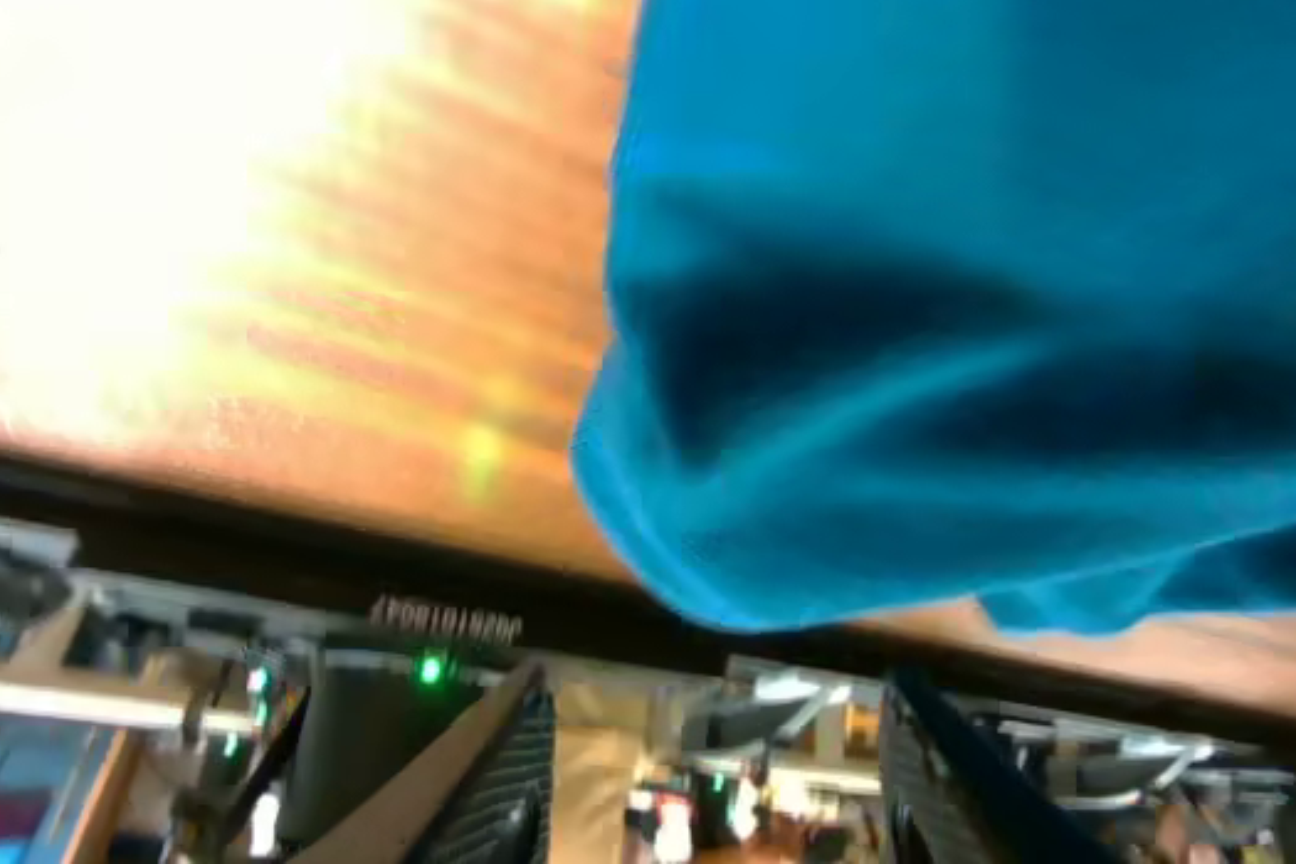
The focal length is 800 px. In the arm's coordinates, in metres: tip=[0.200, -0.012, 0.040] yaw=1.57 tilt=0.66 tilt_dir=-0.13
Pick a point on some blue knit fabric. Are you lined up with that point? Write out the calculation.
Blue knit fabric: at (1057, 260)
Going straight down, the gripper lands at: (751, 346)
Gap right in the image ≈ 0.037 m
Gap up in the image ≈ 0.021 m
Image right, in the arm's axes = (cos(yaw), sin(yaw)) = (cos(1.57), sin(1.57)) = (0.001, 1.000)
Image up, in the arm's axes = (-sin(yaw), cos(yaw)) = (-1.000, 0.001)
Move = gap right × image right + gap up × image up = 0.037 × (0.001, 1.000) + 0.021 × (-1.000, 0.001) = (-0.021, 0.037) m
New position = tip + move = (0.200, -0.012) + (-0.021, 0.037) = (0.179, 0.025) m
Length of the move = √((-0.021)² + 0.037²) = 0.043 m
Lined up (within 0.02 m)? 0.043 ≥ 0.02, so no
